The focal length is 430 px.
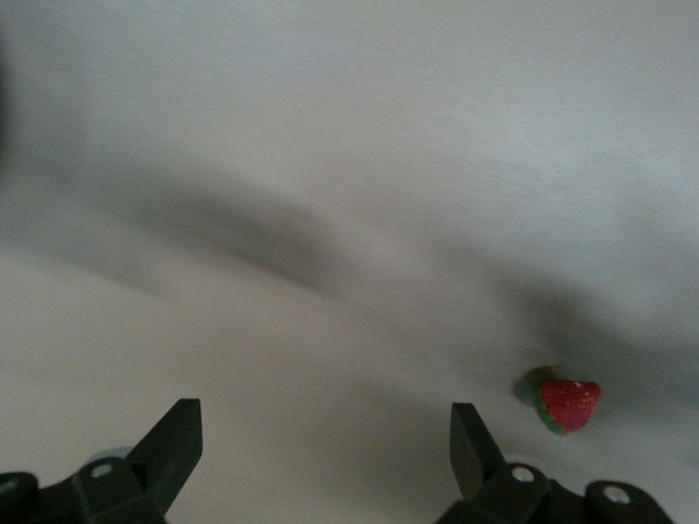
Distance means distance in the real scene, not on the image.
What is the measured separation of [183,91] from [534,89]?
0.16 meters

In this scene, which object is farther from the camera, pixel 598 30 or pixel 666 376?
pixel 666 376

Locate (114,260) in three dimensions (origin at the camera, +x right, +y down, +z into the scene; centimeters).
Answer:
(-12.6, -0.1, 22.6)

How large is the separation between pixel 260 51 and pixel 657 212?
213mm

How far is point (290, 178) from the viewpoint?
210mm

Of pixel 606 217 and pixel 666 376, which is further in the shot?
pixel 666 376

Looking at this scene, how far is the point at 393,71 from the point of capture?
19.2 centimetres

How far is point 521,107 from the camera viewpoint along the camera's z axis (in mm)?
198

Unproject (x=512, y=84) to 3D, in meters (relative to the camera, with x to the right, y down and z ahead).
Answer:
(0.075, -0.082, 0.194)

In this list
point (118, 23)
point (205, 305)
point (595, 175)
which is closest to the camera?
point (118, 23)

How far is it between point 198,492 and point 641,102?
349mm

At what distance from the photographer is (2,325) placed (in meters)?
0.24

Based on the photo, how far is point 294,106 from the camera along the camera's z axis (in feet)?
0.65

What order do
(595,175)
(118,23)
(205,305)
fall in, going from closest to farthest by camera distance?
(118,23)
(595,175)
(205,305)

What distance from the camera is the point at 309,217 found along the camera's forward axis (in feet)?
0.71

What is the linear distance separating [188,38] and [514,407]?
0.27 m

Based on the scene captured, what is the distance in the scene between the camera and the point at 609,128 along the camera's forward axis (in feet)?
0.66

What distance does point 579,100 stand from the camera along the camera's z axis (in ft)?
0.65

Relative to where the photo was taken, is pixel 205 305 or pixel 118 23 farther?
pixel 205 305

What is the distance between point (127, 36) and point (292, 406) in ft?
0.70

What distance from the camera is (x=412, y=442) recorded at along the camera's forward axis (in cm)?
27.4

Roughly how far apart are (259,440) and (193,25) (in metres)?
0.24

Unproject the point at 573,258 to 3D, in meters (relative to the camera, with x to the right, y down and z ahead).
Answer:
(0.121, -0.002, 0.226)
